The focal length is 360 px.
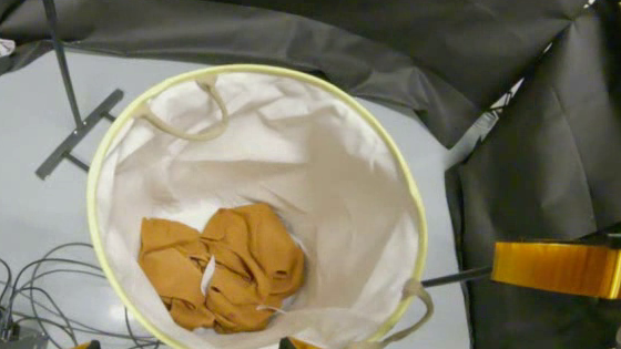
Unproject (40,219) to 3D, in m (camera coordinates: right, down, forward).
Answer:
(-0.491, 0.093, 0.509)

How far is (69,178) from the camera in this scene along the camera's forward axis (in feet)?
1.835

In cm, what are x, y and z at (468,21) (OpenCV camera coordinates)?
(42.1, -41.2, 73.3)

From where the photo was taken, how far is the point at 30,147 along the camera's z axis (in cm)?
54.5

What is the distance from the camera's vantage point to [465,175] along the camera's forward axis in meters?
1.119

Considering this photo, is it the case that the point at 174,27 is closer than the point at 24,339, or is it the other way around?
the point at 24,339

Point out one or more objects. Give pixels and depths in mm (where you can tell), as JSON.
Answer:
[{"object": "brown garment", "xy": [222, 265], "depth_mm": 617}, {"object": "white laundry hamper", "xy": [409, 217]}]

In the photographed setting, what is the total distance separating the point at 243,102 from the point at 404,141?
0.820 m

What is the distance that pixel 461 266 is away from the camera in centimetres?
102.5

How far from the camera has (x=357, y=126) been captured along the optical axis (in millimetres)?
372

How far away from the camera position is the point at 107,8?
0.597 metres

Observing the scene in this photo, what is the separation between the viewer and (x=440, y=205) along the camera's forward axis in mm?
1056

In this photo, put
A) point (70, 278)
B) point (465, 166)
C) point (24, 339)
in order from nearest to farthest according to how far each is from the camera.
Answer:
point (24, 339) < point (70, 278) < point (465, 166)

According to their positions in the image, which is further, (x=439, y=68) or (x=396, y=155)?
(x=439, y=68)

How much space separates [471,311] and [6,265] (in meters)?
1.190

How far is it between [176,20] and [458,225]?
3.316 feet

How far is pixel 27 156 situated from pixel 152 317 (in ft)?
1.851

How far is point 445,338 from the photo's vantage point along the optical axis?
83.2 cm
